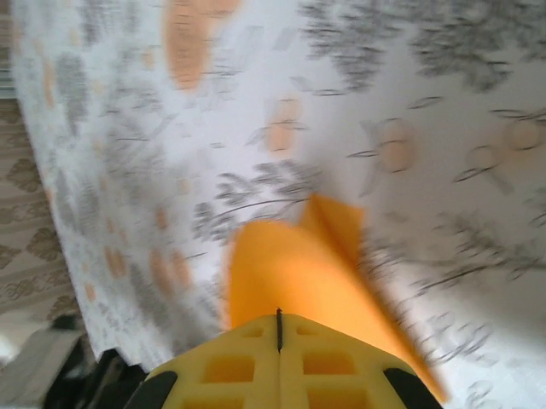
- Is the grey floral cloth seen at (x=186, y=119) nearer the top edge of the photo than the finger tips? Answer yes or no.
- yes
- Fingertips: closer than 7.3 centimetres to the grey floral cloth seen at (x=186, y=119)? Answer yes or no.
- no
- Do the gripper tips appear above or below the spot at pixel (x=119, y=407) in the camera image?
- above
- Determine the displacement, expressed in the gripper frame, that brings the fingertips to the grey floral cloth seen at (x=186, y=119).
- left by 4.7 centimetres, up by 3.8 centimetres, forward by 10.8 centimetres
